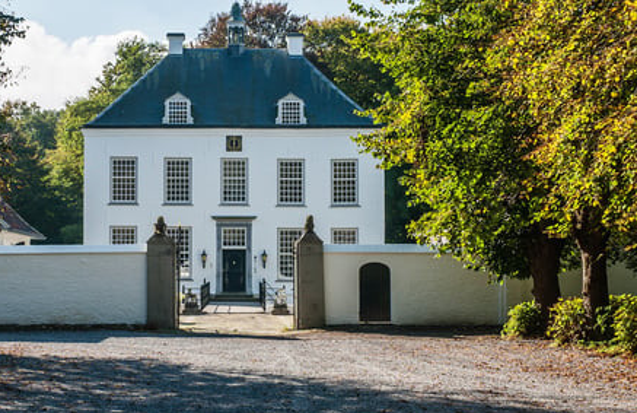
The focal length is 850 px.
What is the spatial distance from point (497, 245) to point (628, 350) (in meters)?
5.15

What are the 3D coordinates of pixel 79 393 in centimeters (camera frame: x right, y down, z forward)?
(-288, 225, 1007)

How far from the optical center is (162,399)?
32.0 ft

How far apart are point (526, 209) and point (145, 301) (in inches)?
372

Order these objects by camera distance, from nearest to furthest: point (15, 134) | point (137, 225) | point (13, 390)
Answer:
point (13, 390) → point (137, 225) → point (15, 134)

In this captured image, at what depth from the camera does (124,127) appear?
38.6 metres

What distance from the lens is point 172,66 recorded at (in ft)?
135

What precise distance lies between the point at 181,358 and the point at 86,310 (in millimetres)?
7607

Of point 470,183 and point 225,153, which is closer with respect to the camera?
point 470,183

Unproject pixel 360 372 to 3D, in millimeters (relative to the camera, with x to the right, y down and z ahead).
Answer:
(604, 2426, 12618)

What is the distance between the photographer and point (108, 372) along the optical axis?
1211 cm

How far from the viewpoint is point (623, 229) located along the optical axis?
591 inches

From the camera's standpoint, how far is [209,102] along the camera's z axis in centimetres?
4017

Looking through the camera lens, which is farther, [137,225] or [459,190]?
[137,225]

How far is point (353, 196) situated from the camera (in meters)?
39.9

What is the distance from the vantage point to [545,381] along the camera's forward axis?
11922 mm

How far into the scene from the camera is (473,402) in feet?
32.3

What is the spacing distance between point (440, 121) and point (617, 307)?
5.18m

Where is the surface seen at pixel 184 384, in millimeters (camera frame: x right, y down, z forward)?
(-1750, 2320, 11034)

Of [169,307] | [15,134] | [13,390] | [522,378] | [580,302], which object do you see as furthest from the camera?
[15,134]

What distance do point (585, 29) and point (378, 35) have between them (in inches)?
359

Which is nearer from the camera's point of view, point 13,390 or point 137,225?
point 13,390

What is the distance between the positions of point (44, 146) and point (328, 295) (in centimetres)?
6150
